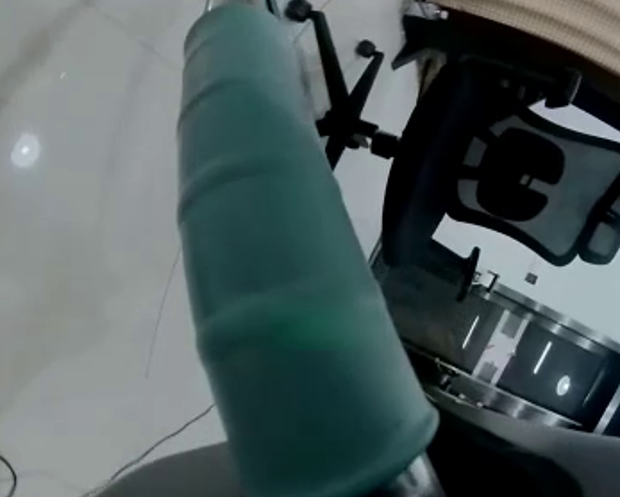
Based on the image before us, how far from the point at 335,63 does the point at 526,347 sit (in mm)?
2509

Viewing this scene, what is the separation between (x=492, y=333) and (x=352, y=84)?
2186 mm

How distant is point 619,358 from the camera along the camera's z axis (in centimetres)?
124.8

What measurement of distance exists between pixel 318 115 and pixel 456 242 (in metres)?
1.625

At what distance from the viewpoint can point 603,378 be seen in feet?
4.371

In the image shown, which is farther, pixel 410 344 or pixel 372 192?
pixel 410 344

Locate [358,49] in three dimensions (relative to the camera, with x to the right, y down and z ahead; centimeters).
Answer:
(12.3, -72.9, 87.2)

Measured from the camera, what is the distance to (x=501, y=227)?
2.635ft

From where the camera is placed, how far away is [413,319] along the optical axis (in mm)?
2221

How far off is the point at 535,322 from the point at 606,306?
0.689 meters

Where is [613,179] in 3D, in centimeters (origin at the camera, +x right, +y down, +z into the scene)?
(97.5, -26.7, 51.1)

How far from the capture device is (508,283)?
176.9cm

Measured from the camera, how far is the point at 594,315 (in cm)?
138.0

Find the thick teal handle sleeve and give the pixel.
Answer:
(286, 290)

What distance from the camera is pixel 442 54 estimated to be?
1002mm

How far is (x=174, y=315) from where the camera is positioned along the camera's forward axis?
803mm
